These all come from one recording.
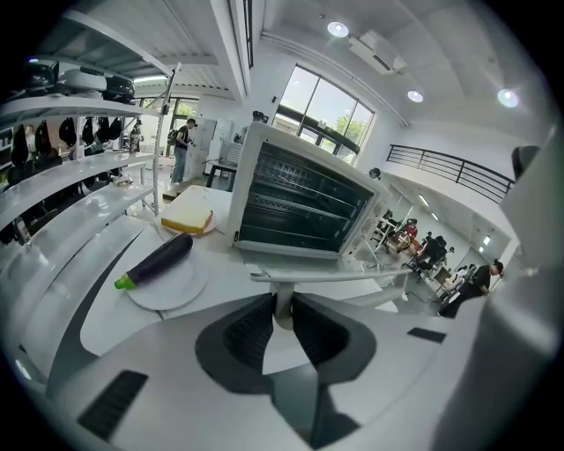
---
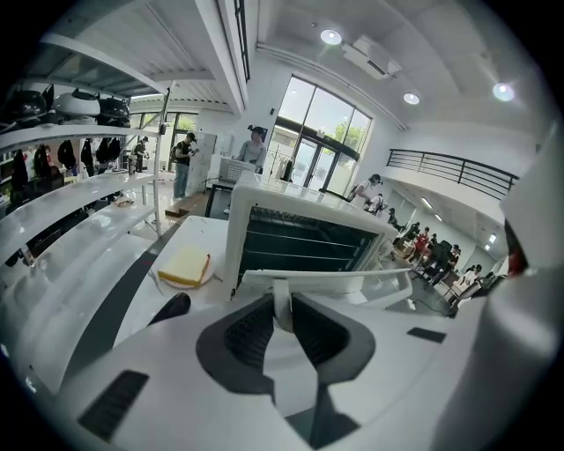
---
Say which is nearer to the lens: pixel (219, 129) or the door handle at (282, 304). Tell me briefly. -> The door handle at (282, 304) is nearer the lens.
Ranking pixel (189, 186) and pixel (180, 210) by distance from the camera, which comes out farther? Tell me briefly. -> It's pixel (189, 186).
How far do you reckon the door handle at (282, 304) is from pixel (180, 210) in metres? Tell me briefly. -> 3.08 m
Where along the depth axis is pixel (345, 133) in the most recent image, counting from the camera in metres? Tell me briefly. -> 3.99 m from the camera.
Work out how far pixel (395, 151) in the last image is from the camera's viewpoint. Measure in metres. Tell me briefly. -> Maybe 3.87 m.
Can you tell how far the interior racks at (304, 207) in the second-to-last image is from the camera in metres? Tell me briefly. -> Somewhere near 0.30 m.
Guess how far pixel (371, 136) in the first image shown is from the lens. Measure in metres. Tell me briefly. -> Pixel (371, 136) in the first image shown sits about 3.81 m away.
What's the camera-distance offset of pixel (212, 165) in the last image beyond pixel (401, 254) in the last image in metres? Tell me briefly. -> My estimate is 0.67 m.
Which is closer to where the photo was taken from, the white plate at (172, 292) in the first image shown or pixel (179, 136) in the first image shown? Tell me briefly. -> Going with the white plate at (172, 292) in the first image shown.
